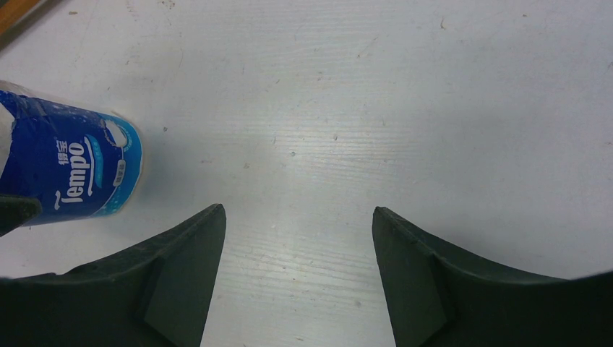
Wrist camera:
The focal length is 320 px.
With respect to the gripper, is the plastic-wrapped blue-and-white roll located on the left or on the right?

left

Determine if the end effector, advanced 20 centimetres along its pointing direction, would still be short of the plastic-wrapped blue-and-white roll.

no

